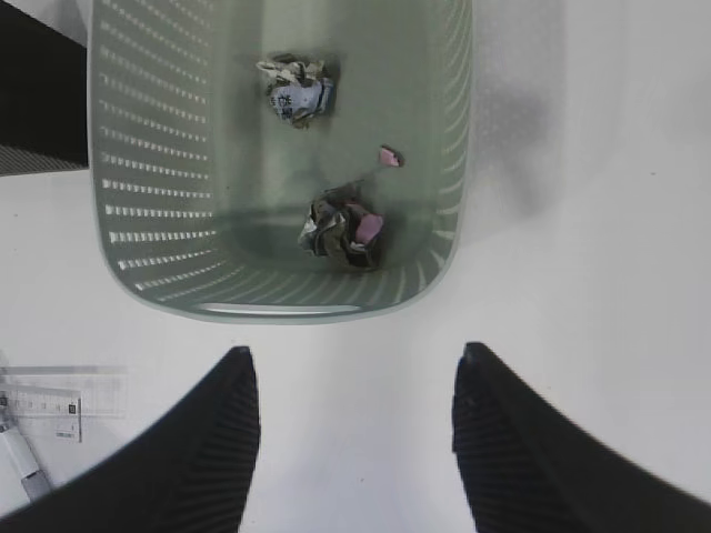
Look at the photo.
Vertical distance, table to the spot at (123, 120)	73 millimeters
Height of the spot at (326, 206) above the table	23 millimeters
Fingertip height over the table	176 millimeters
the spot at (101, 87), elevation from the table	87 millimeters
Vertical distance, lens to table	295 millimeters
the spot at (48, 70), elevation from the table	39 millimeters
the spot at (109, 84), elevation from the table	82 millimeters
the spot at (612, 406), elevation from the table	0 millimeters
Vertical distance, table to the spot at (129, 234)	78 millimeters
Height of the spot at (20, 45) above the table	59 millimeters
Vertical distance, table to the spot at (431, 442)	0 millimeters
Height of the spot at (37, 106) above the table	48 millimeters
